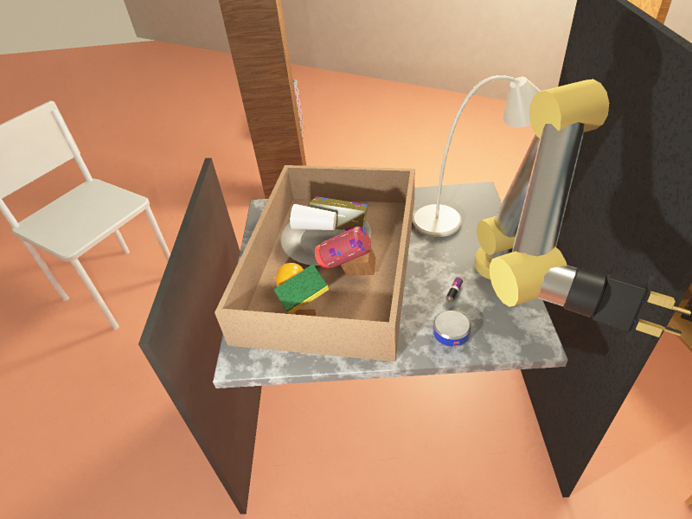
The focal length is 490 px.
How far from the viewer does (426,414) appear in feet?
5.95

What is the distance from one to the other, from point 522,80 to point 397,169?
0.41 m

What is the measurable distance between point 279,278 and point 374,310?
0.821 ft

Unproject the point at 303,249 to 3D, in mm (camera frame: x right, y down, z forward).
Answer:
(-121, -28, 1393)

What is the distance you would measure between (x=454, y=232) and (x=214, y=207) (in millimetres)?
723

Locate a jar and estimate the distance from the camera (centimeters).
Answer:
(342, 248), 117.6 centimeters

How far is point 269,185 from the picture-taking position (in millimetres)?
2752

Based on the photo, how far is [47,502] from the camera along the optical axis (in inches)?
66.46

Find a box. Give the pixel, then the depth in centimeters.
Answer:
(343, 212), 133.4 centimeters

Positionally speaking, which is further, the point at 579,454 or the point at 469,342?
the point at 579,454

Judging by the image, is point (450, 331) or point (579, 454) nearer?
point (450, 331)

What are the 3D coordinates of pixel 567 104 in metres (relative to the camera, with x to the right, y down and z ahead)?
(0.373, -0.262, 0.829)

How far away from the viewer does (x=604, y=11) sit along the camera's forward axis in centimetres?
109.8

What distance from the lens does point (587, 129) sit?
0.87m

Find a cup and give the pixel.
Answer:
[311, 218]

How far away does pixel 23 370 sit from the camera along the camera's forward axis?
211.2 centimetres

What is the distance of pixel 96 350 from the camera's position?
216.0 cm

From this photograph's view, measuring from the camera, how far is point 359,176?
1484 mm

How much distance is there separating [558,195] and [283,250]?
0.79 metres

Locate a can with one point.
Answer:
(451, 328)

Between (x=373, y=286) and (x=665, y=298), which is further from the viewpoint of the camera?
(x=373, y=286)
